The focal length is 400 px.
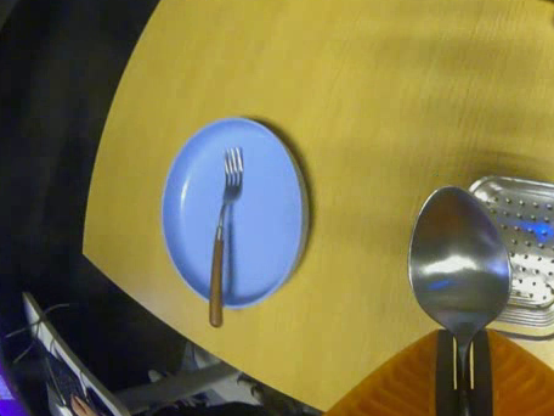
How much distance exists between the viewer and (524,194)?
0.255 m

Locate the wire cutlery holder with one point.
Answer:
(544,246)

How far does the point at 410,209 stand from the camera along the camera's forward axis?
0.326 m

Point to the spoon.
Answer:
(459, 264)

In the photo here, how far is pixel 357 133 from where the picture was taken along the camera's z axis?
1.204 feet

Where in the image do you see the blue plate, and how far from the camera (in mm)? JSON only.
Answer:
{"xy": [261, 215], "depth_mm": 416}

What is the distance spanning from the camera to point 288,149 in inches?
16.33

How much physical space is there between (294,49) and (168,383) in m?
1.308

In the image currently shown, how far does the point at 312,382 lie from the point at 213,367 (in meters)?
1.237

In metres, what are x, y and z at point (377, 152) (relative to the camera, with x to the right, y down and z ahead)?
(0.090, -0.058, 0.352)

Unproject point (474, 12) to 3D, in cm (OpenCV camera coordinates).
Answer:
(17.0, -21.8, 30.5)

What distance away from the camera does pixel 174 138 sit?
0.536 metres

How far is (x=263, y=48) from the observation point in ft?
1.518

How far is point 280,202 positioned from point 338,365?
7.45 inches

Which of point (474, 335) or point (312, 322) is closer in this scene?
point (474, 335)

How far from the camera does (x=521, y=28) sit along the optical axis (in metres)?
0.274

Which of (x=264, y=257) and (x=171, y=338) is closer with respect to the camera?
(x=264, y=257)

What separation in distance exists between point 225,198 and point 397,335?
0.241m

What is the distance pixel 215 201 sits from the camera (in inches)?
18.07

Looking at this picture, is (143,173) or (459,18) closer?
(459,18)
